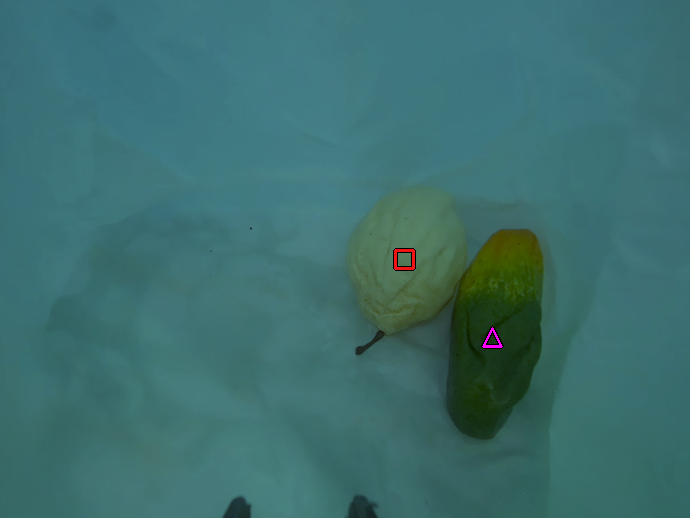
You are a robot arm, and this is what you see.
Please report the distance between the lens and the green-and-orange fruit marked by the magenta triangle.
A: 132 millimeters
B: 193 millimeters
B: 193 millimeters
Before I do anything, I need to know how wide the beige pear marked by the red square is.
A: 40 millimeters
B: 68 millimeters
B: 68 millimeters
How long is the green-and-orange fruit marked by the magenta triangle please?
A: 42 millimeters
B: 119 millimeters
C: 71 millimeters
B: 119 millimeters
